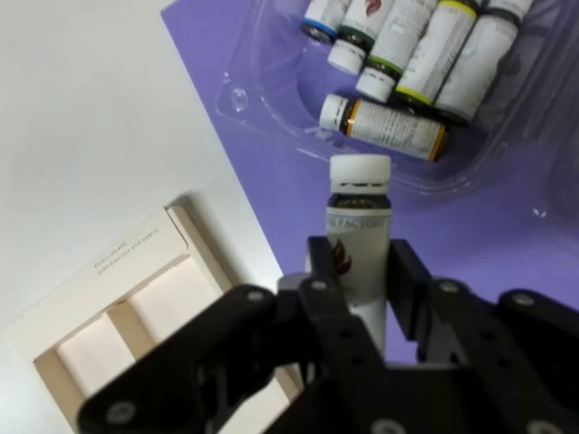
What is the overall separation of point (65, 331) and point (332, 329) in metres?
0.318

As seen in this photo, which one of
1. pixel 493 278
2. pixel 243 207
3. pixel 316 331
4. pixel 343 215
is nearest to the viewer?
pixel 316 331

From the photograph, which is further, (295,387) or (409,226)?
(295,387)

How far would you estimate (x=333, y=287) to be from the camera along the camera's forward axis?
12.7cm

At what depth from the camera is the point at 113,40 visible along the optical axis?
33.7 cm

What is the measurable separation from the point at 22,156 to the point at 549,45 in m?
0.398

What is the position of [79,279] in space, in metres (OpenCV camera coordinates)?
(-0.161, 0.048, 0.335)

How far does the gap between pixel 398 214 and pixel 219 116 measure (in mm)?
147

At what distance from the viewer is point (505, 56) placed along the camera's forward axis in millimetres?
260

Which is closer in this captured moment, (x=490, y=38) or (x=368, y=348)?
(x=368, y=348)

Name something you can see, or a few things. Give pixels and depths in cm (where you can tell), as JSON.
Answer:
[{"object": "clear plastic container", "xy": [284, 123]}, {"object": "small white-labelled bottle", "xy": [361, 226], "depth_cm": 15.6}]

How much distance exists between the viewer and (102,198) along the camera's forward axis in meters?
0.355

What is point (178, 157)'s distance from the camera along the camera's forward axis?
337 millimetres

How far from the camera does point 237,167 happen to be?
0.326 meters

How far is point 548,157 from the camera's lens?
28.3 cm

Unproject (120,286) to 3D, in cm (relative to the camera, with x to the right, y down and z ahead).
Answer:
(-12.6, 5.2, 32.7)

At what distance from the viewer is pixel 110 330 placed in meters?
0.366

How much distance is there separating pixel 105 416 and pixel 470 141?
27.5cm
